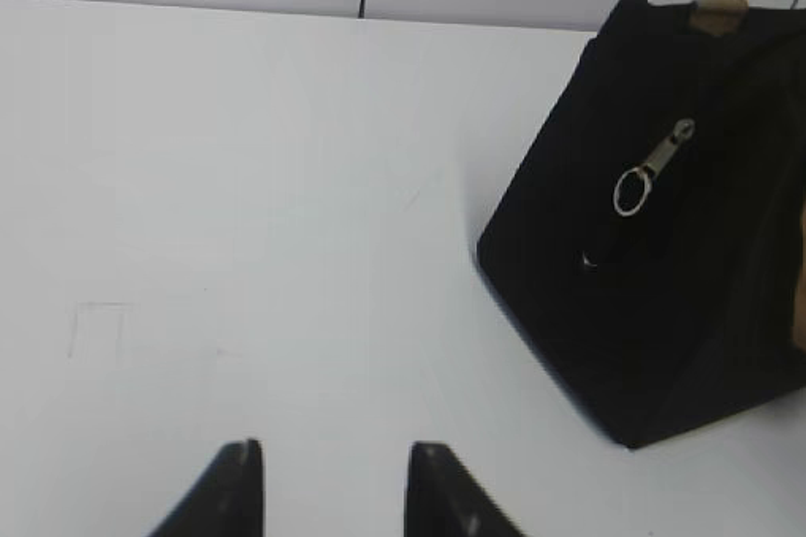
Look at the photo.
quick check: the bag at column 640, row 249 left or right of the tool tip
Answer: right
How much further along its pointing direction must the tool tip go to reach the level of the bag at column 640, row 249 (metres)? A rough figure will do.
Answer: about 0.23 m
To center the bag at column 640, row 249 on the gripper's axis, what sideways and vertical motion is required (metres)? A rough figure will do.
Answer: right 0.14 m; down 0.03 m
